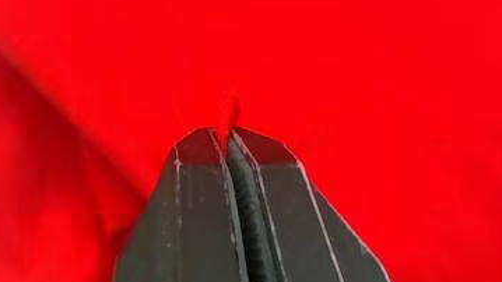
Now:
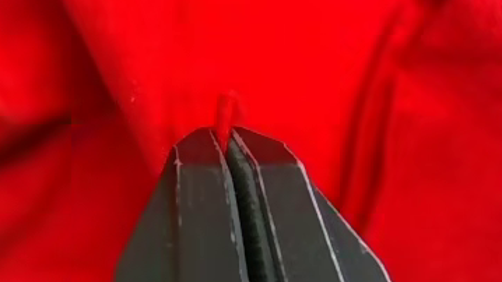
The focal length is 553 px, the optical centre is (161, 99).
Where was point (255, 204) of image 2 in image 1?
on the gripper
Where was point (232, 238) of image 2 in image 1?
on the gripper
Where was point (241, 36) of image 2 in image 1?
hidden
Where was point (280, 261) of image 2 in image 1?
on the gripper
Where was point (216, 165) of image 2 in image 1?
on the gripper
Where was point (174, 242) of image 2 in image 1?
on the gripper
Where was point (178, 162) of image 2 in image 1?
on the gripper
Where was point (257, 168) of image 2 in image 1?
on the gripper
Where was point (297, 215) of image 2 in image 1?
on the gripper
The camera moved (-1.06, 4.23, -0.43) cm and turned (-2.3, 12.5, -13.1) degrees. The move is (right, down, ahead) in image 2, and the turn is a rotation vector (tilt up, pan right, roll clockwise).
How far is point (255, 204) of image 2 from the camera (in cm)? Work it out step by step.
Same point in image 1: it moves with the camera, so can't triangulate
Depth ~ 7.0 cm
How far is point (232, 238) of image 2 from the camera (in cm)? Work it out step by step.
Same point in image 1: it moves with the camera, so can't triangulate
Depth ~ 6.5 cm
